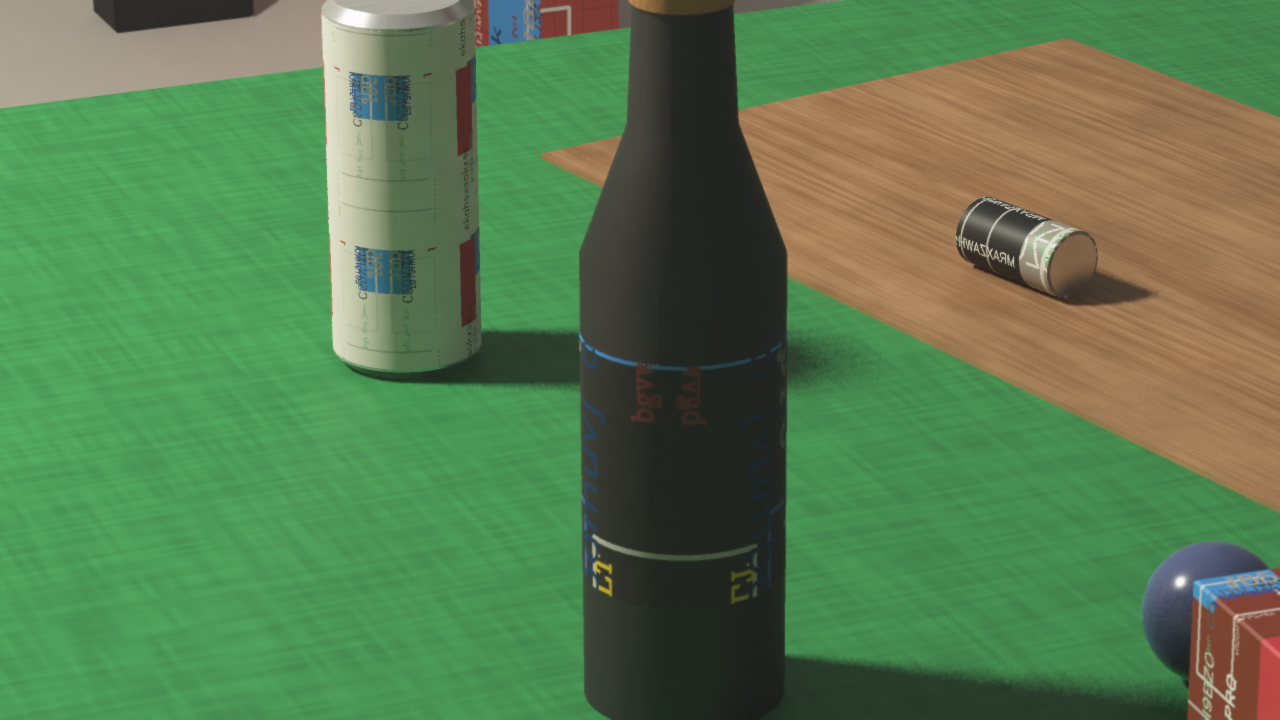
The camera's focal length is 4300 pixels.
Question: what is distance between point [1219, 644] and the battery at [1027, 247]
(A) 1.0 m (B) 0.4 m (C) 0.2 m
Answer: B

Question: If you measured from the camera, would the can at [402, 184] or point [1219, 644] be closer?
(A) the can at [402, 184] (B) point [1219, 644]
Answer: B

Question: Could you check if the battery at [1027, 247] is closer to the camera than 3 m?
(A) Yes (B) No
Answer: A

